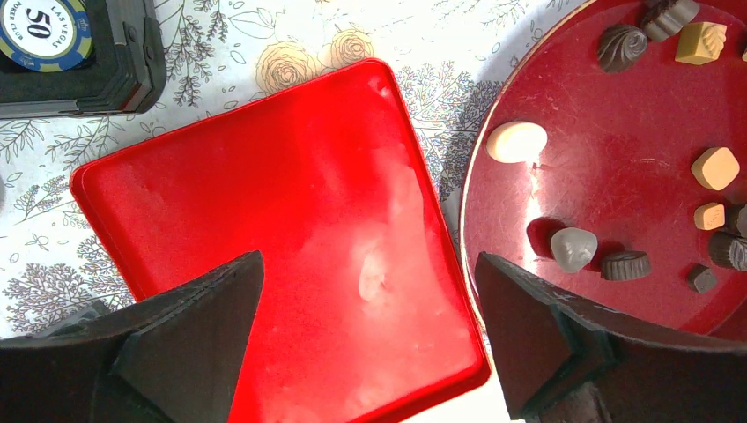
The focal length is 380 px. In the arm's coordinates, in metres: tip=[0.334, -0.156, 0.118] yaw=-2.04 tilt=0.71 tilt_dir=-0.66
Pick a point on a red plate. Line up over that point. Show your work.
Red plate: pixel (292, 180)
Going straight down, the gripper lands at: (346, 215)
Error right in the picture ≈ -0.035 m
Error up in the picture ≈ 0.024 m
Picture right, in the arm's axes = (cos(yaw), sin(yaw)) = (cos(-2.04), sin(-2.04)) = (-0.452, -0.892)
Picture up, in the arm's axes = (-sin(yaw), cos(yaw)) = (0.892, -0.452)
Move = error right · picture right + error up · picture up = -0.035 · (-0.452, -0.892) + 0.024 · (0.892, -0.452) = (0.037, 0.020) m
New position = tip + move = (0.334, -0.156) + (0.037, 0.020) = (0.371, -0.136) m
Distance to move = √(0.037² + 0.020²) = 0.042 m
Lined up before moving (within 0.02 m)? 0.042 ≥ 0.02, so no
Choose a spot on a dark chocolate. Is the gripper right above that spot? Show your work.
Dark chocolate: pixel (624, 43)
Going straight down, the gripper lands at: (346, 215)
Error right in the picture ≈ 0.174 m
Error up in the picture ≈ 0.111 m
Picture right, in the arm's axes = (cos(yaw), sin(yaw)) = (cos(-2.04), sin(-2.04)) = (-0.452, -0.892)
Picture up, in the arm's axes = (-sin(yaw), cos(yaw)) = (0.892, -0.452)
Move = error right · picture right + error up · picture up = 0.174 · (-0.452, -0.892) + 0.111 · (0.892, -0.452) = (0.020, -0.205) m
New position = tip + move = (0.334, -0.156) + (0.020, -0.205) = (0.354, -0.361) m
Distance to move = √(0.020² + (-0.205)²) = 0.206 m
Lined up (within 0.02 m)? 0.206 ≥ 0.02, so no
